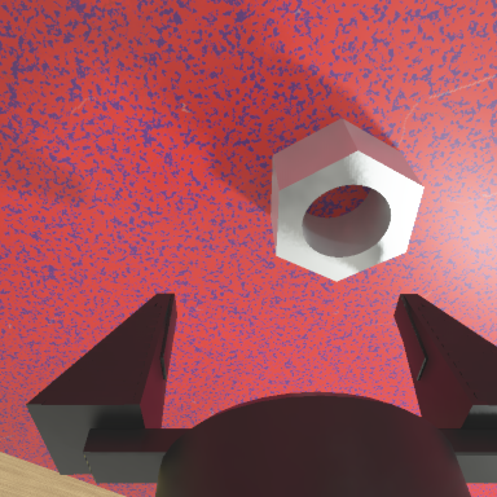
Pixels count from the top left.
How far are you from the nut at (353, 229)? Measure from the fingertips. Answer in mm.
Roughly 33 mm.
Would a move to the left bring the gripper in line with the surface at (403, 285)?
no
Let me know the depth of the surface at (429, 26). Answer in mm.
Its depth is about 115 mm.
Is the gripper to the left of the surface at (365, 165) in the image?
yes
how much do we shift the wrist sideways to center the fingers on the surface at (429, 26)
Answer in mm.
It's 34 mm right.
